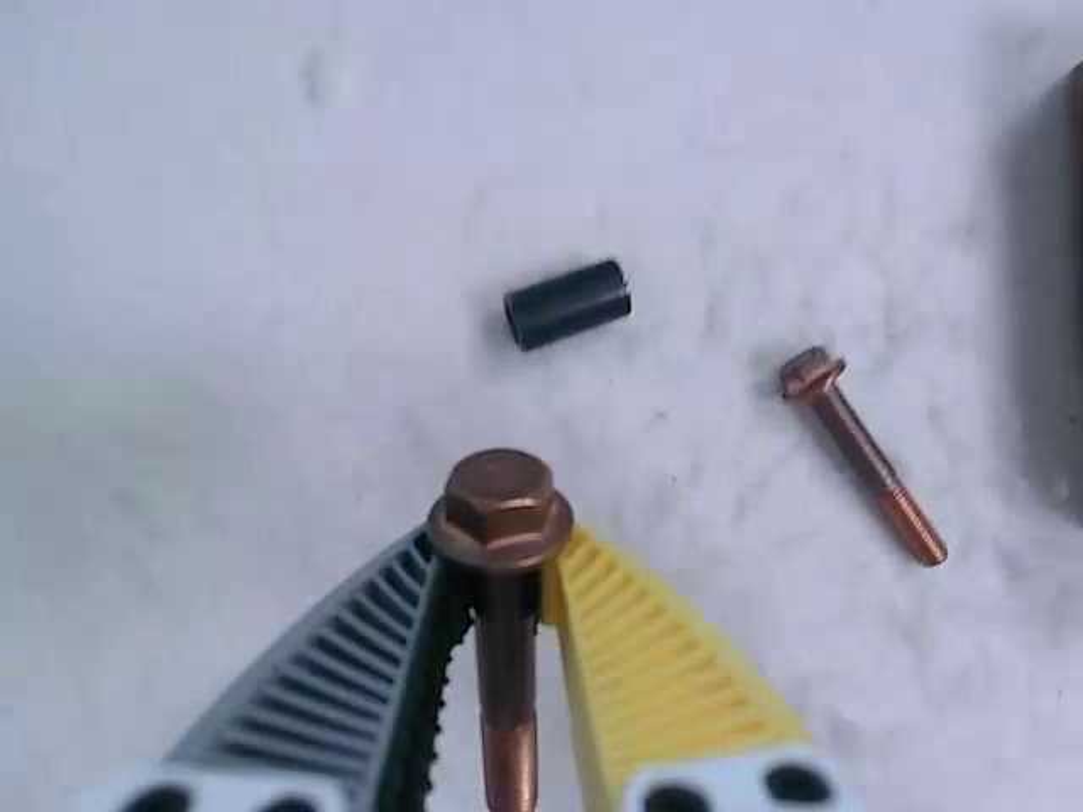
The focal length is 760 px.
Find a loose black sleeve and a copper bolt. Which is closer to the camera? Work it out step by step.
Loose black sleeve: pixel (567, 305), depth ~ 21.6 cm
Copper bolt: pixel (500, 510), depth ~ 10.8 cm
Comparison: 10.8 < 21.6
Closer to the camera: copper bolt
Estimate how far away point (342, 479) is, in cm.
22.3
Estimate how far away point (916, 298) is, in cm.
23.9
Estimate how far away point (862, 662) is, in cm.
22.6
